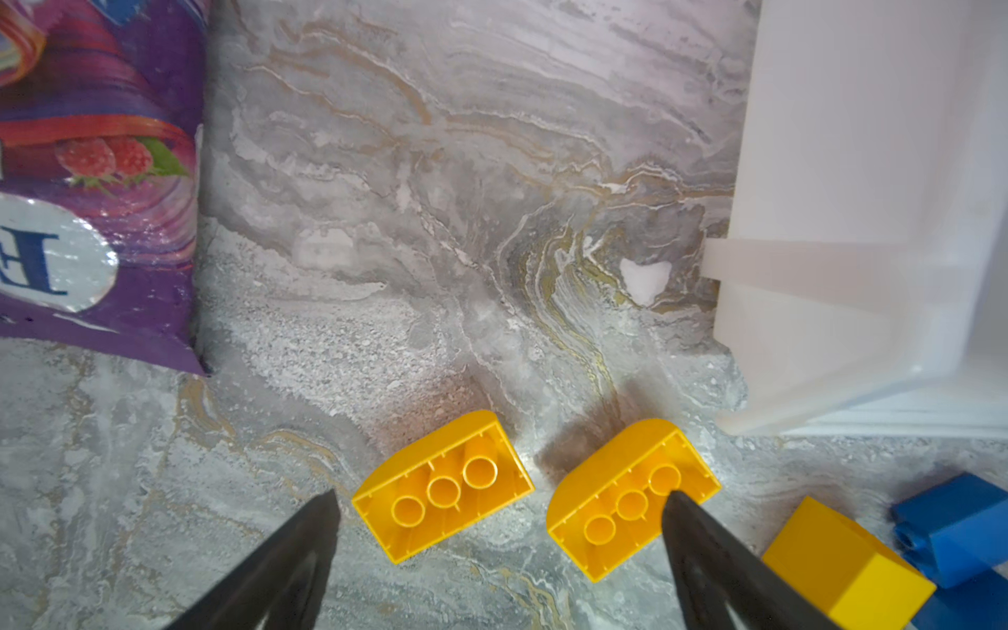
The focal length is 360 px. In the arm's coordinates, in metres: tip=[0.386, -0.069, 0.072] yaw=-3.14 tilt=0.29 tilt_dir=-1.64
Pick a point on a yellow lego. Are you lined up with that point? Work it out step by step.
Yellow lego: pixel (604, 517)
Going straight down, the gripper lands at: (494, 428)
Offset right in the image ≈ 0.044 m
Offset up in the image ≈ -0.036 m
Image right, in the arm's axes = (cos(yaw), sin(yaw)) = (cos(-3.14), sin(-3.14)) = (-1.000, -0.002)
Image up, in the arm's axes = (-sin(yaw), cos(yaw)) = (0.002, -1.000)
Move = offset right * image right + offset up * image up = 0.044 * (-1.000, -0.002) + (-0.036) * (0.002, -1.000) = (-0.044, 0.036) m
Goal = tip + move = (0.386, -0.069) + (-0.044, 0.036) = (0.342, -0.033) m
Length of the move = sqrt((-0.044)^2 + 0.036^2) = 0.057 m
Lined up (within 0.02 m)? 0.057 >= 0.02, so no
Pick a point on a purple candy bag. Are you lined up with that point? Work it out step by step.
Purple candy bag: pixel (103, 64)
Going straight down, the gripper lands at: (494, 428)
Offset right in the image ≈ -0.115 m
Offset up in the image ≈ 0.114 m
Image right, in the arm's axes = (cos(yaw), sin(yaw)) = (cos(-3.14), sin(-3.14)) = (-1.000, -0.002)
Image up, in the arm's axes = (-sin(yaw), cos(yaw)) = (0.002, -1.000)
Move = offset right * image right + offset up * image up = -0.115 * (-1.000, -0.002) + 0.114 * (0.002, -1.000) = (0.115, -0.114) m
Goal = tip + move = (0.386, -0.069) + (0.115, -0.114) = (0.501, -0.183) m
Length of the move = sqrt(0.115^2 + (-0.114)^2) = 0.162 m
Lined up (within 0.02 m)? 0.162 >= 0.02, so no
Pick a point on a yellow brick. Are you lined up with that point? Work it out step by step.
Yellow brick: pixel (835, 563)
Going straight down, the gripper lands at: (494, 428)
Offset right in the image ≈ 0.142 m
Offset up in the image ≈ -0.057 m
Image right, in the arm's axes = (cos(yaw), sin(yaw)) = (cos(-3.14), sin(-3.14)) = (-1.000, -0.002)
Image up, in the arm's axes = (-sin(yaw), cos(yaw)) = (0.002, -1.000)
Move = offset right * image right + offset up * image up = 0.142 * (-1.000, -0.002) + (-0.057) * (0.002, -1.000) = (-0.142, 0.057) m
Goal = tip + move = (0.386, -0.069) + (-0.142, 0.057) = (0.244, -0.012) m
Length of the move = sqrt((-0.142)^2 + 0.057^2) = 0.153 m
Lined up (within 0.02 m)? 0.153 >= 0.02, so no
